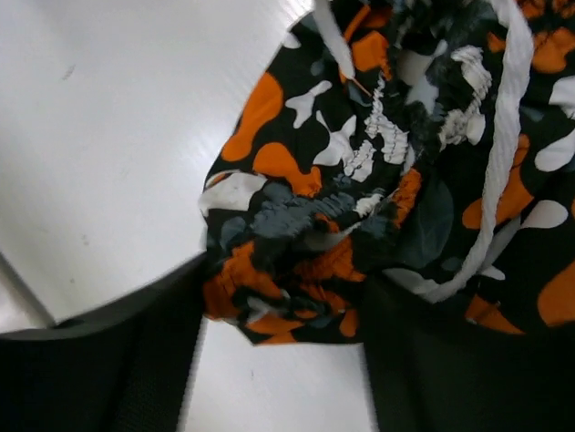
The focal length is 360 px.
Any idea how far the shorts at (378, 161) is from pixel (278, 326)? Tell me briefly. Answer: Best guess: 9.7 centimeters.
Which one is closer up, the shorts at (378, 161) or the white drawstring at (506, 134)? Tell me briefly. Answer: Should be the white drawstring.
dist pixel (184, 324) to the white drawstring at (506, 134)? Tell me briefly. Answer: Roughly 13.0 centimeters in a straight line.
